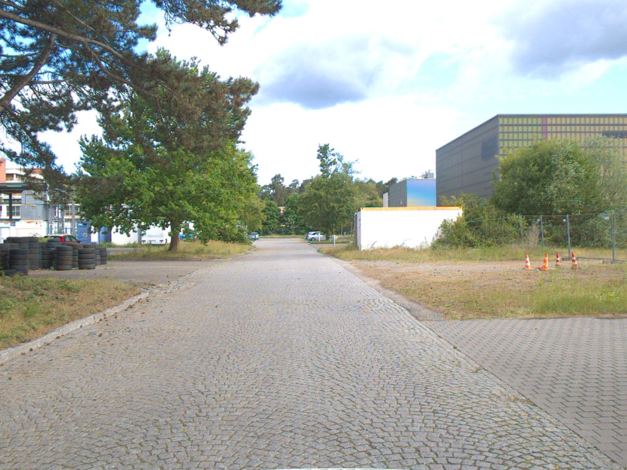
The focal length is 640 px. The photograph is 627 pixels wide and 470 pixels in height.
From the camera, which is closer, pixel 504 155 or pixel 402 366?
pixel 402 366

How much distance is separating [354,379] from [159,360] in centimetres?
260

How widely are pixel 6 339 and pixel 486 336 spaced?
269 inches

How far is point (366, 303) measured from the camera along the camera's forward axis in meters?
13.4

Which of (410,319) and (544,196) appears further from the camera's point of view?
(544,196)

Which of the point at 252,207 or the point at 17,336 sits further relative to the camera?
the point at 252,207

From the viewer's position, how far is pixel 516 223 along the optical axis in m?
39.0

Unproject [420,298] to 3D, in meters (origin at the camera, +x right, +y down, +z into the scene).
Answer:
(2.45, 1.38, 14.74)

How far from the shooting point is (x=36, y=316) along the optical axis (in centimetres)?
1048

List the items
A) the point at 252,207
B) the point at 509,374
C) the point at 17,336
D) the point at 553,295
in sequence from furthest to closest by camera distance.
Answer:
the point at 252,207 → the point at 553,295 → the point at 17,336 → the point at 509,374

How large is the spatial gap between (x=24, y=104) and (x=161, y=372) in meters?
16.6

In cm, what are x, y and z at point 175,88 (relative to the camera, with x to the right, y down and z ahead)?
(-338, -344, 1571)

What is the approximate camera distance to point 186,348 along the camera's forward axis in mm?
8437

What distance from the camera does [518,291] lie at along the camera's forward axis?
1577cm

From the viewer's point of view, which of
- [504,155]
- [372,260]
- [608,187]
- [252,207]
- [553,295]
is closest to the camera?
[553,295]

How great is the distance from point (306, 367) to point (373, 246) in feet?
103

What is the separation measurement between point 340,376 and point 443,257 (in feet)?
80.6

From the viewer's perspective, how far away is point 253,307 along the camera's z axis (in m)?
13.0

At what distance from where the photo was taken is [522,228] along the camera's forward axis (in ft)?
125

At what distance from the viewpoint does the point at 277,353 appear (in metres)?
8.09

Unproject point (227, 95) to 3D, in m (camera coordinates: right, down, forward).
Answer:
(-2.35, -3.65, 17.52)

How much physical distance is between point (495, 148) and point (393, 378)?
4953 cm

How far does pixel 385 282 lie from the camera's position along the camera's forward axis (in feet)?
62.5
